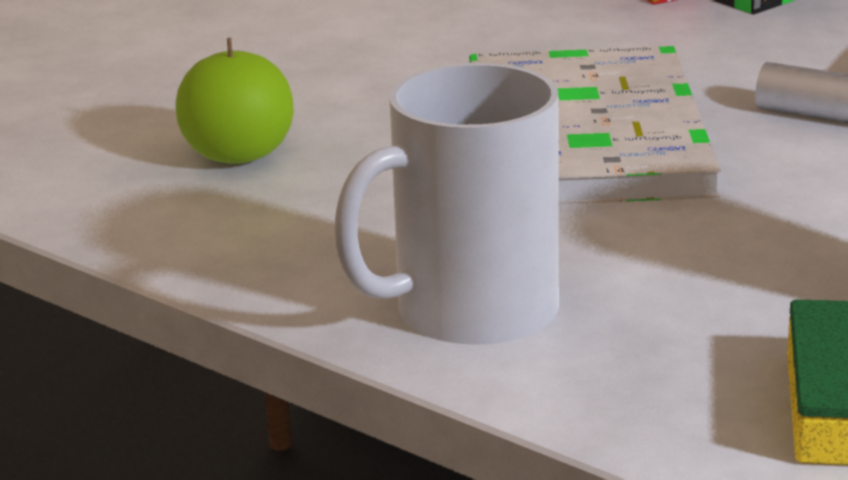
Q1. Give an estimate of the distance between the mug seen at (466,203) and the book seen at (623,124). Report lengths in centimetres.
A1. 23.0 centimeters

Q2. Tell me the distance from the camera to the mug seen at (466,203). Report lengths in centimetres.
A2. 85.2 centimeters

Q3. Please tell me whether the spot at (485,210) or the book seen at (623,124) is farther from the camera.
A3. The book seen at (623,124)

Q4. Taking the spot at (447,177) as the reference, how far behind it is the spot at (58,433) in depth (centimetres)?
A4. 169.3 centimeters

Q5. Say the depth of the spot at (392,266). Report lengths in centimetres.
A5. 95.4 centimeters

